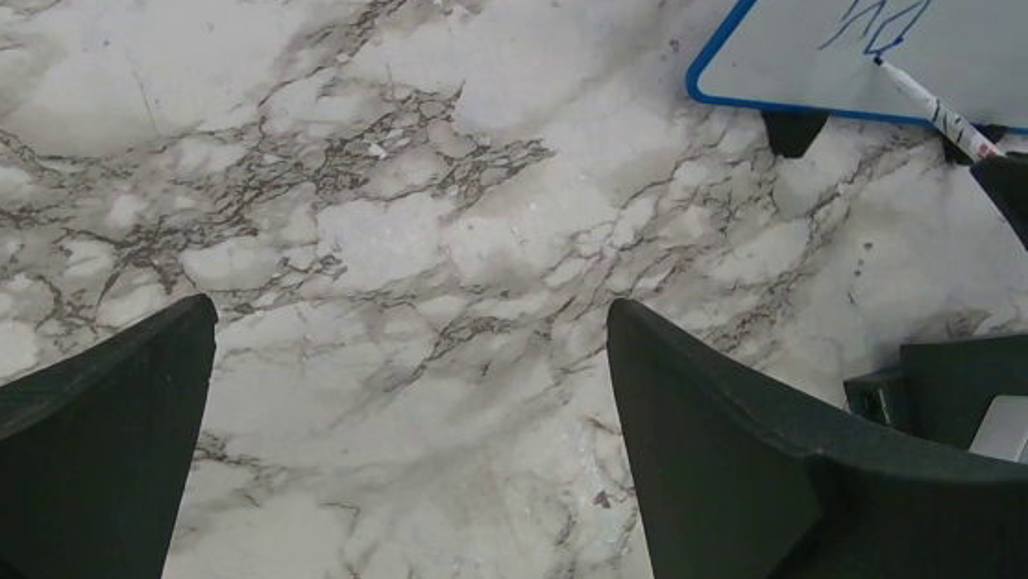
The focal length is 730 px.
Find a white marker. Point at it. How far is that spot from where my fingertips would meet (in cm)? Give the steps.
Where the fingertips would meet: at (409, 315), depth ≈ 14.9 cm
White marker: at (960, 132), depth ≈ 34.6 cm
Forward = object depth - fingertip depth = 34.6 - 14.9 = 19.7 cm
Right of the fingertips ≈ 25.7 cm
Down from the fingertips ≈ -6.3 cm
Straight-line distance = √(forward² + right² + down²) = √(19.7² + 25.7² + (-6.3)²) = 33.0 cm
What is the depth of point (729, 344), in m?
0.382
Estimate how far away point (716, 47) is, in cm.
34.7
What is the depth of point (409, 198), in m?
0.340
